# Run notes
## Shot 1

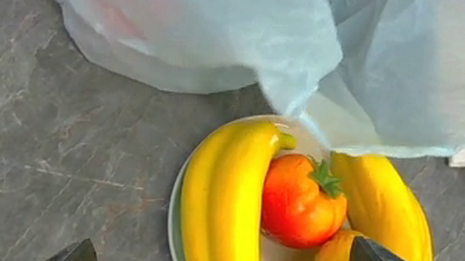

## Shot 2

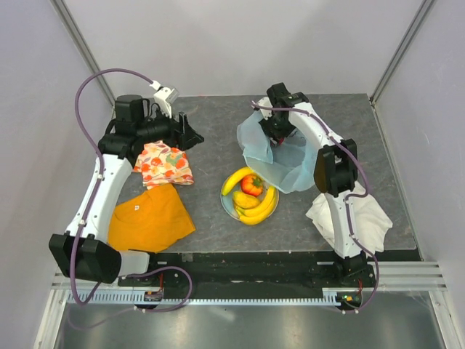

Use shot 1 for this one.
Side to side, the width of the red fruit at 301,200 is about 7cm.
